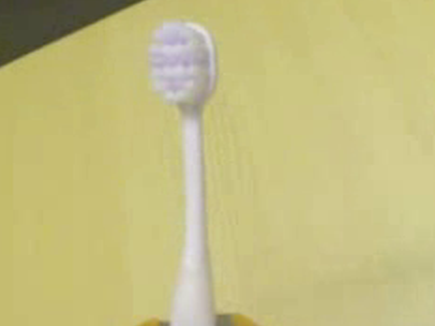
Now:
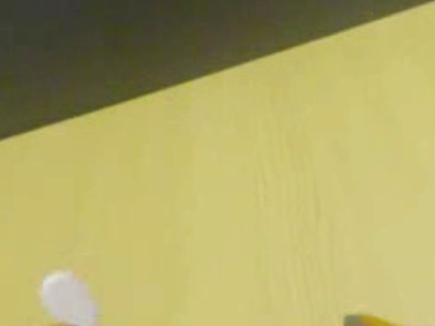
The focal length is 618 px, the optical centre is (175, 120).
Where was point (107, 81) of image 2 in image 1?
[22, 28]
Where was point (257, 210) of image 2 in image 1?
[187, 159]
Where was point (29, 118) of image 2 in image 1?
out of view
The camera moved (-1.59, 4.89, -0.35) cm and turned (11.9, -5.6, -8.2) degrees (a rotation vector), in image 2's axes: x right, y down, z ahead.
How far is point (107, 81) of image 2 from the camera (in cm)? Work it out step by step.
Match in image 1: (22, 28)
Lens distortion: too large to triangulate
Depth ≈ 59.6 cm
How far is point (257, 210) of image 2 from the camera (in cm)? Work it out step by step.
Match in image 1: (187, 159)
Lens distortion: too large to triangulate
Depth ≈ 38.6 cm
